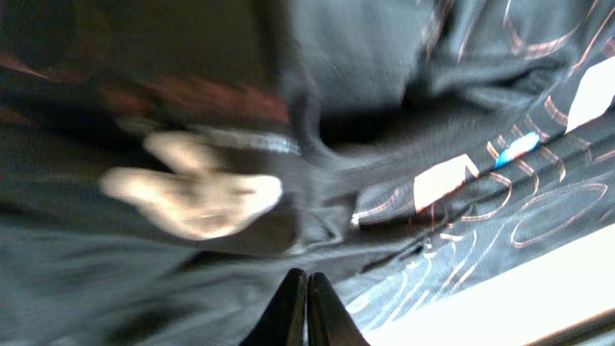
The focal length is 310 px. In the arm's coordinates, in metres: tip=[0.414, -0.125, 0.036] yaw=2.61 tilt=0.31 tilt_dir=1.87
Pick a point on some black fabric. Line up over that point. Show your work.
Black fabric: at (415, 82)
Going straight down, the gripper lands at: (283, 195)
Error right in the image ≈ 0.050 m
Error up in the image ≈ 0.042 m
Image right, in the arm's axes = (cos(yaw), sin(yaw)) = (cos(2.61), sin(2.61)) = (-0.862, 0.507)
Image up, in the arm's axes = (-sin(yaw), cos(yaw)) = (-0.507, -0.862)
Move = error right · image right + error up · image up = 0.050 · (-0.862, 0.507) + 0.042 · (-0.507, -0.862) = (-0.064, -0.011) m
New position = tip + move = (0.414, -0.125) + (-0.064, -0.011) = (0.350, -0.136) m
Length of the move = √((-0.064)² + (-0.011)²) = 0.065 m
Lined up before the move (within 0.02 m)? 0.065 ≥ 0.02, so no
